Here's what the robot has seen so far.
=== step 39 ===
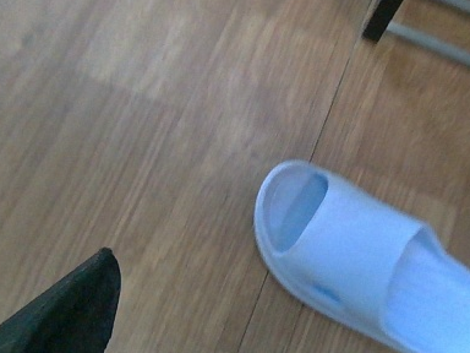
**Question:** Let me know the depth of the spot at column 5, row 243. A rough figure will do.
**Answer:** Around 430mm.

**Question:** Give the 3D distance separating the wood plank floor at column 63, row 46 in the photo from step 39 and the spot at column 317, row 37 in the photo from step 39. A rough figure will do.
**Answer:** Around 251mm.

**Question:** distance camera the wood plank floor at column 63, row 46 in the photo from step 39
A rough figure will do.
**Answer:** Around 487mm.

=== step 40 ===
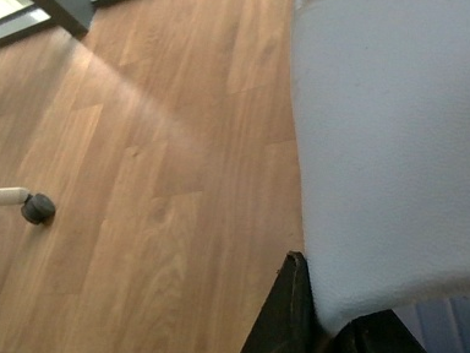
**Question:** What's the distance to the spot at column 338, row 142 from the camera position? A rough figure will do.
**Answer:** Around 84mm.

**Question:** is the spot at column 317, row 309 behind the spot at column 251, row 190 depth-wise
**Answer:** No.

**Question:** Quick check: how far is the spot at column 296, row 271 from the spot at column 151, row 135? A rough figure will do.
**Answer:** Around 887mm.

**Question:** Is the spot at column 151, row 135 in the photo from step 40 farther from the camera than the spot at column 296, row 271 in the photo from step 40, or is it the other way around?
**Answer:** The spot at column 151, row 135 in the photo from step 40.

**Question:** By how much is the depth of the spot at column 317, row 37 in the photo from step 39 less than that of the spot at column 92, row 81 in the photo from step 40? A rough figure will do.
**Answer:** 692mm.

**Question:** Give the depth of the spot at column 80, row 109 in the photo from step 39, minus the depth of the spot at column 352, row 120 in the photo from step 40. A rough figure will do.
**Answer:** 383mm.

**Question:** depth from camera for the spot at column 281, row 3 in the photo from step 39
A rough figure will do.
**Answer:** Around 498mm.

